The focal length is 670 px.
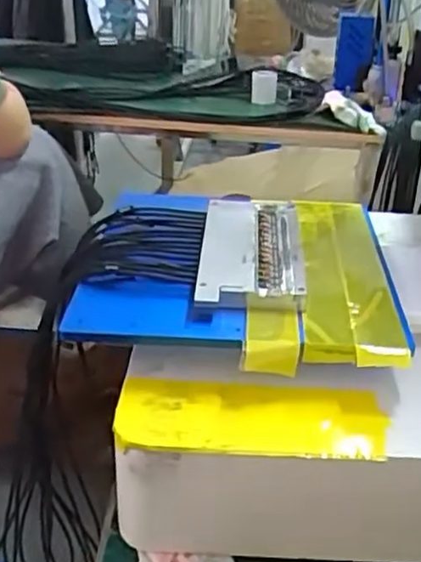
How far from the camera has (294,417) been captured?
0.547 meters

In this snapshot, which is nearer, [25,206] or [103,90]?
[25,206]

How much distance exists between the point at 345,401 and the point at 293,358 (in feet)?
0.184

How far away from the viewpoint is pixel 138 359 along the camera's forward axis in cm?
59.6

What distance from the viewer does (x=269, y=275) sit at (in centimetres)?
63.6

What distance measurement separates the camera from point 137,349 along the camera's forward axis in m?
0.597

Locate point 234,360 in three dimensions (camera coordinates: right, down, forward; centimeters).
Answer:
(2.2, 7.0, 59.3)

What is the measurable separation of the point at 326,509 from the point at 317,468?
0.122ft

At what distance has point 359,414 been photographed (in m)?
0.549

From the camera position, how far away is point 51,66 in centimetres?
121.1

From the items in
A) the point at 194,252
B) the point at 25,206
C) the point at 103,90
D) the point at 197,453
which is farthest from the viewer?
the point at 103,90

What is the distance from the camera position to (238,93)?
3.793 ft

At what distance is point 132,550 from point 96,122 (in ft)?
2.123

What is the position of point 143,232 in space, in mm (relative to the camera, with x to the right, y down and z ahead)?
(-68, -50, 693)

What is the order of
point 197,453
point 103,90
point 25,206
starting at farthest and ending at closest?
point 103,90, point 25,206, point 197,453

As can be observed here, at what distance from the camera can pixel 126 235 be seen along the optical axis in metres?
0.684

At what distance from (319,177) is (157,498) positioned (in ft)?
4.164

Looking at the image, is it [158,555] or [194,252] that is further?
[194,252]

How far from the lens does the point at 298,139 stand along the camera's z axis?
98.7cm

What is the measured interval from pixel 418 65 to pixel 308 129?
0.936ft

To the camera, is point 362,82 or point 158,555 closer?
point 158,555

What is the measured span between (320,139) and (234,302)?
486 mm

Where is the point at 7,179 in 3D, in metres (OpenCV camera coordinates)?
(-0.260, -0.130, 0.878)
